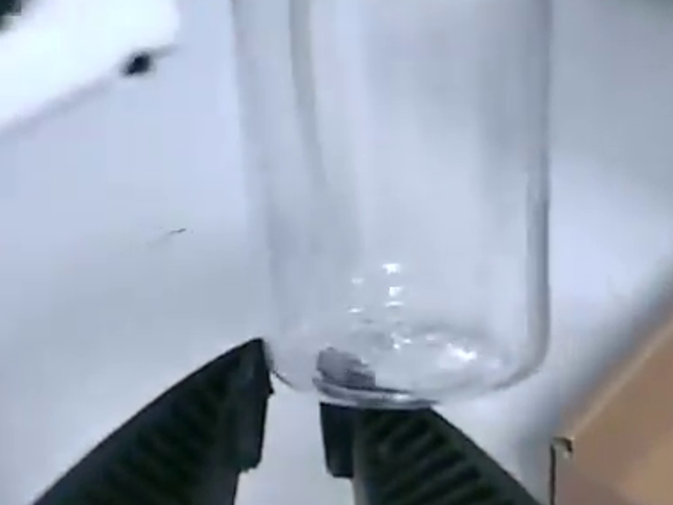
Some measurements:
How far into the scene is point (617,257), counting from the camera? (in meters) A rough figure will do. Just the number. 0.35
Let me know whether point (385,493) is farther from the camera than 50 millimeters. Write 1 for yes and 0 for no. 1
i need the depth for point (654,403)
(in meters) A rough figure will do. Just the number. 0.25
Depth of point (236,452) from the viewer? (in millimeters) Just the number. 122
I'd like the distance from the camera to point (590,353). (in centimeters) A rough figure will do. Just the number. 31
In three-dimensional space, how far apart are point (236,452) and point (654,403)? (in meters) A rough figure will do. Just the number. 0.17
